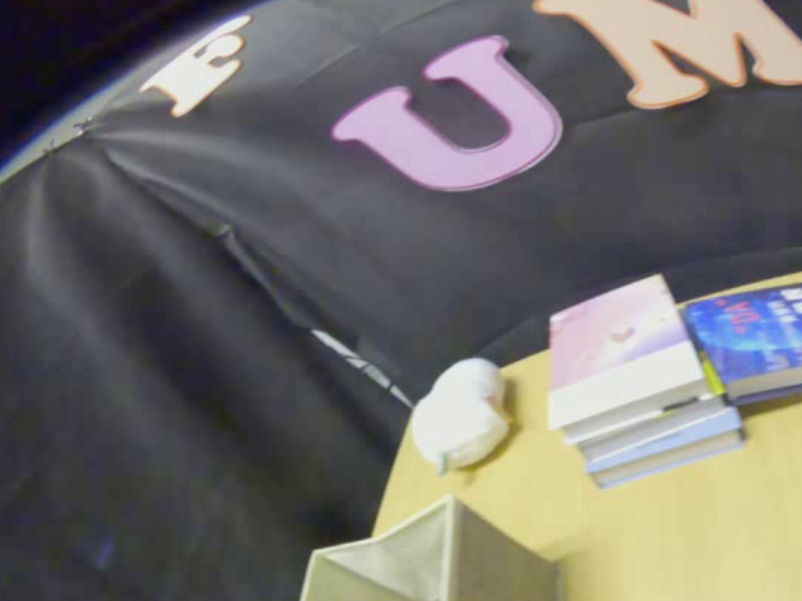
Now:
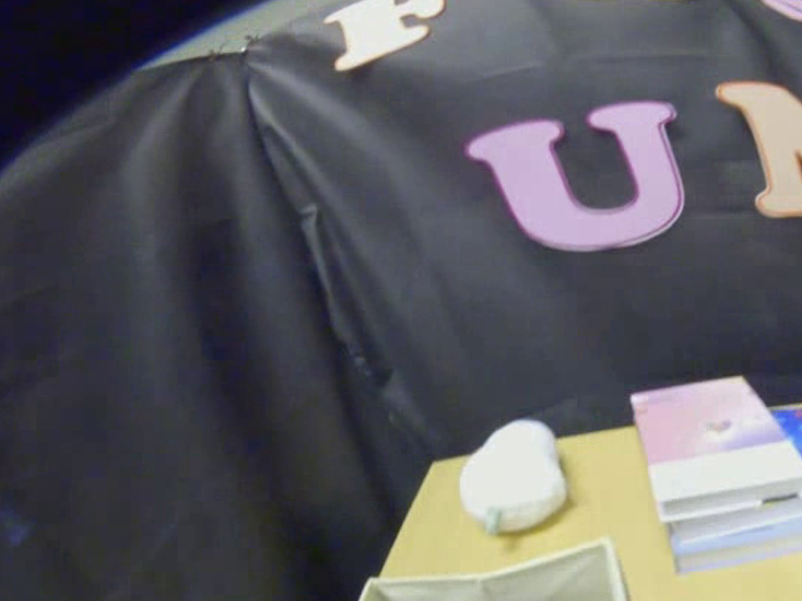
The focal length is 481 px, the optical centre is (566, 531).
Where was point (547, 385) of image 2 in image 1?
[505, 310]
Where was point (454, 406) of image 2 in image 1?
[421, 353]
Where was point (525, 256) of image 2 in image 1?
[433, 206]
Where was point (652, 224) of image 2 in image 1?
[539, 145]
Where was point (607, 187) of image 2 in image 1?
[477, 126]
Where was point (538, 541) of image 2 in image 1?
[487, 472]
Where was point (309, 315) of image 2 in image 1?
[259, 315]
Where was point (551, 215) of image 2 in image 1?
[439, 165]
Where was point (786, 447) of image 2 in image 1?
[684, 349]
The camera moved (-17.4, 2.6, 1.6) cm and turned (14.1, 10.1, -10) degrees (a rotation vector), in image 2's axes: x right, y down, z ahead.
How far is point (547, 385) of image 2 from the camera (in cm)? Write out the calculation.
In image 1: (505, 310)
Lens distortion: too large to triangulate
Depth ≈ 86.7 cm
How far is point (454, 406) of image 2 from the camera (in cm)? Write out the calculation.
In image 1: (421, 353)
Lens distortion: too large to triangulate
Depth ≈ 90.2 cm
